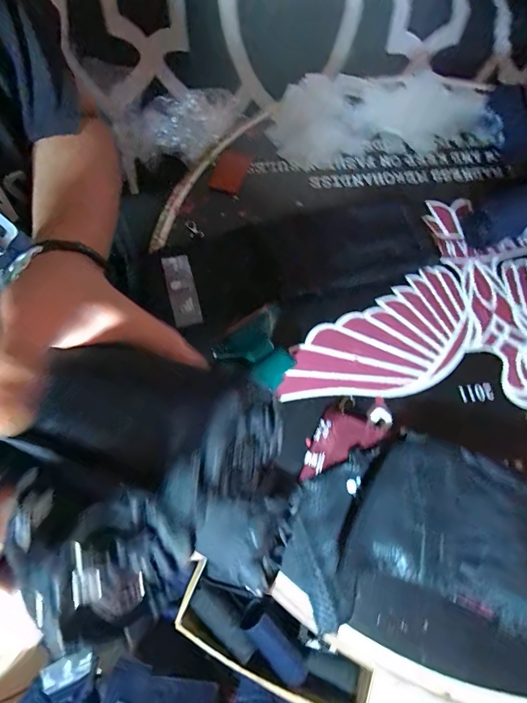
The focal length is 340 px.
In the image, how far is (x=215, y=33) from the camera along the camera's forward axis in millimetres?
923

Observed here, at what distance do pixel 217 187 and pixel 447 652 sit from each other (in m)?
0.674

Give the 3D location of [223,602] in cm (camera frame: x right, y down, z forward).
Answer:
(-7.7, 48.6, 65.2)

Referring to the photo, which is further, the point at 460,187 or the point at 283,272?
the point at 460,187

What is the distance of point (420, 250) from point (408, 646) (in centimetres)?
48.7

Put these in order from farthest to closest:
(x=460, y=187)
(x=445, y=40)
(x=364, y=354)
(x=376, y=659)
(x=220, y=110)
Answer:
(x=445, y=40) > (x=220, y=110) > (x=460, y=187) > (x=364, y=354) > (x=376, y=659)

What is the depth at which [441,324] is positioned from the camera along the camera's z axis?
1.542 ft

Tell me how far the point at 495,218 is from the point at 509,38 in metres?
0.847

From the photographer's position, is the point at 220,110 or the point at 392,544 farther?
the point at 220,110

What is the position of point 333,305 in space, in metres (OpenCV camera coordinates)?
(0.097, -0.063, 0.466)

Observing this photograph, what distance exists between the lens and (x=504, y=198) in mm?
525

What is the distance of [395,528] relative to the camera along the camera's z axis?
0.350 metres

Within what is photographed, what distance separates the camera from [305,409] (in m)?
0.414

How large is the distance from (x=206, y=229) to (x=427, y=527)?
0.484 m

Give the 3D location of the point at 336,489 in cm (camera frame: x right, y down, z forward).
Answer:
(8.2, 15.5, 38.0)

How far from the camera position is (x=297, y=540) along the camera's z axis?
363mm

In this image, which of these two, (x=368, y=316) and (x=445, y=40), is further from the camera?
(x=445, y=40)

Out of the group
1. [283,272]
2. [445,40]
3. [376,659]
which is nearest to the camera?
[376,659]

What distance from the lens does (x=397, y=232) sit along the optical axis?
52.0cm

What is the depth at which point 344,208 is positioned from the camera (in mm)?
550

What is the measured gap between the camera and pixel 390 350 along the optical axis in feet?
1.488

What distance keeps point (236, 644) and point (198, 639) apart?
0.230ft

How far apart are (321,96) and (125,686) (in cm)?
110.3
